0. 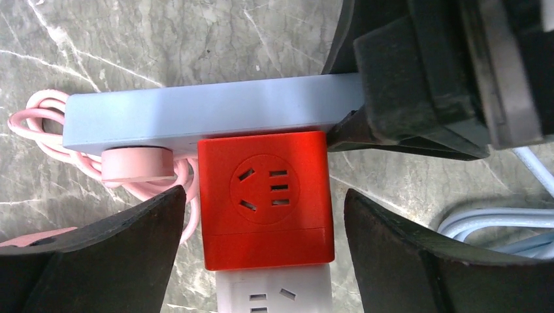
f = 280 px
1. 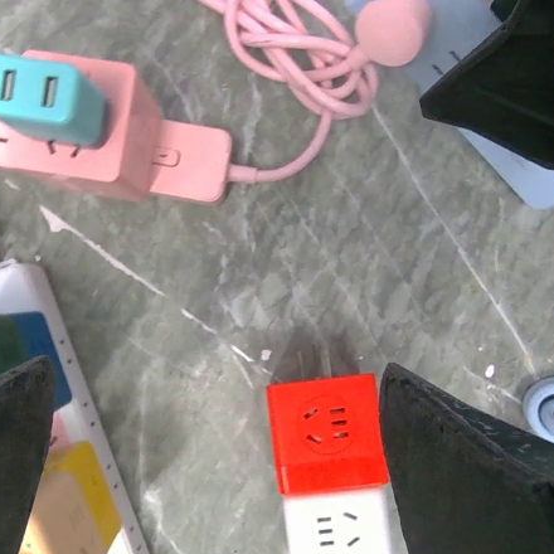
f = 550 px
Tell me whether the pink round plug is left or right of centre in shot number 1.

Right

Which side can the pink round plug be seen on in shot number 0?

Left

